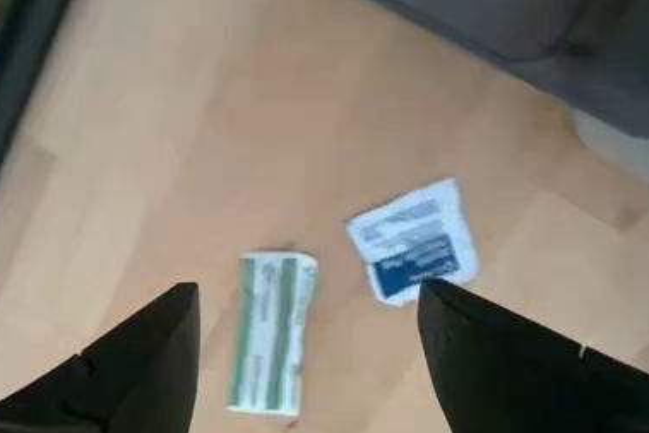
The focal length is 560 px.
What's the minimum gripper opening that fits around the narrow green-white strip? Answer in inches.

1.2 inches

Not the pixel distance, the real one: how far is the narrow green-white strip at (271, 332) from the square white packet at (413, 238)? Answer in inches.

3.1 inches

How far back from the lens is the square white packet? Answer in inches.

9.6 inches

